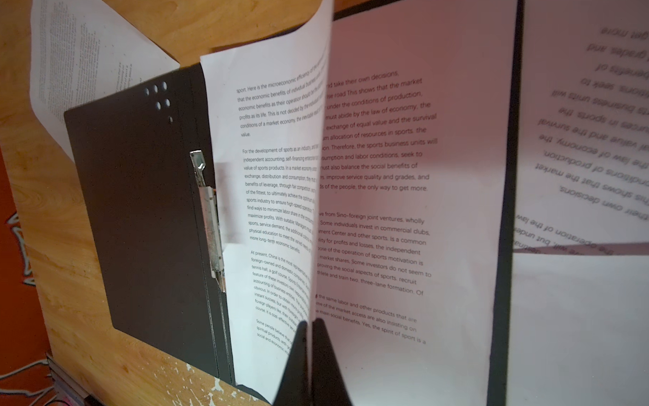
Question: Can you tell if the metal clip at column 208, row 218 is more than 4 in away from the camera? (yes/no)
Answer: Yes

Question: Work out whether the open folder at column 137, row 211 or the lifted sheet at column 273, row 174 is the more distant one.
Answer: The open folder

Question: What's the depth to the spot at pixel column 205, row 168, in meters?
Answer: 0.215 m

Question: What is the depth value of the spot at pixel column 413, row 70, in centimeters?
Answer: 13.8 cm

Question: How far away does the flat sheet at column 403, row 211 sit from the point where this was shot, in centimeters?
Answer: 15.5 cm

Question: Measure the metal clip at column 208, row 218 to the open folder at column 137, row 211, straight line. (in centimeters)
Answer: 13.1 cm

